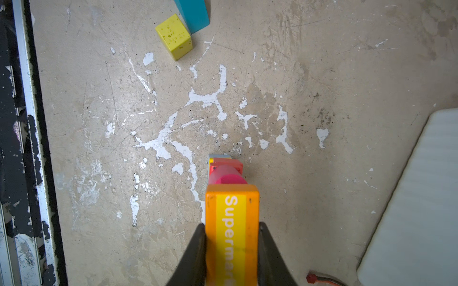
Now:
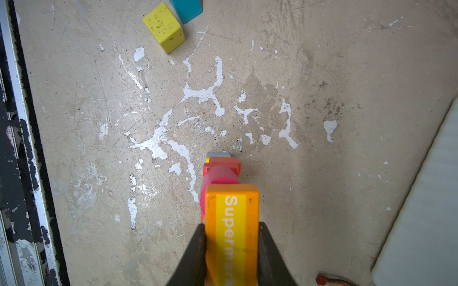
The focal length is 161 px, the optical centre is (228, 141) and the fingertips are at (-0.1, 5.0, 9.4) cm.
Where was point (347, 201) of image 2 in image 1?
[336, 204]
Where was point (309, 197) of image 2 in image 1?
[302, 199]
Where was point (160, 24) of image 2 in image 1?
[171, 34]
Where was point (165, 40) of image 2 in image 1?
[175, 48]
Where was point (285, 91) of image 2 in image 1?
[282, 100]
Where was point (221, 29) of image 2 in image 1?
[226, 40]
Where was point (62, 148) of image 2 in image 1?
[68, 145]
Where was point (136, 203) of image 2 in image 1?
[138, 200]
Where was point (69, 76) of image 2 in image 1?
[79, 75]
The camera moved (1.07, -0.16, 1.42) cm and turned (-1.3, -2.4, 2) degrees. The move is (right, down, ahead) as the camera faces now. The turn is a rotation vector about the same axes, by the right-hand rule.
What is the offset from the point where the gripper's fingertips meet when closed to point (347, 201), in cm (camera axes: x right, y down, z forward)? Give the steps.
Same point in image 1: (336, 204)
Lens distortion: small
Without the rotation = (336, 204) rotated by (1.3, 2.4, -2) degrees = (347, 198)
Disparity in y = 198 - 201 = -3 px, too small to triangulate
Estimated depth ≈ 24.9 cm
Right of the camera ≈ 18.4 cm
Down from the camera ≈ 8.7 cm
From the fingertips = (right, down, depth) - fingertips = (18.4, 8.7, 24.9) - (-0.1, 5.0, 9.4) = (18.5, 3.7, 15.5) cm
Would closing now pinch that exact spot? no
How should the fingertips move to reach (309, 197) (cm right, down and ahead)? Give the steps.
Same point in image 1: (302, 199)
Lens distortion: small
Without the rotation = (302, 199) rotated by (1.3, 2.4, -2) degrees = (312, 193)
Disparity in y = 193 - 197 = -4 px, too small to triangulate
Estimated depth ≈ 24.1 cm
Right of the camera ≈ 12.1 cm
Down from the camera ≈ 7.8 cm
From the fingertips = (right, down, depth) - fingertips = (12.1, 7.8, 24.1) - (-0.1, 5.0, 9.4) = (12.2, 2.8, 14.7) cm
Would closing now pinch that exact spot? no
